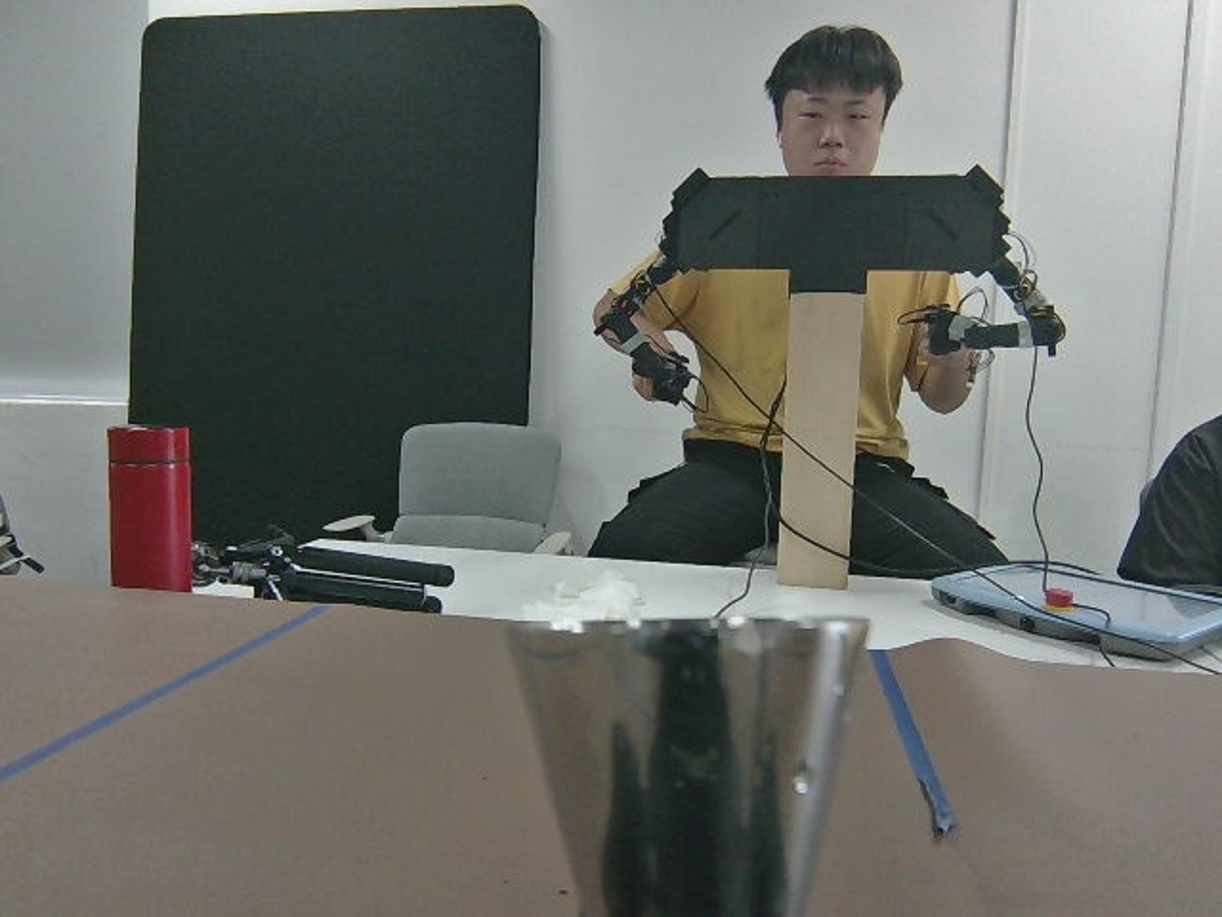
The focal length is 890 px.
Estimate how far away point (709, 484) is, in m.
1.50
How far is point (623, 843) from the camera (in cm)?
20.2
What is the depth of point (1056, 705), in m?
0.51
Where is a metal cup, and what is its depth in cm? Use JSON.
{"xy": [690, 734], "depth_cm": 19.3}
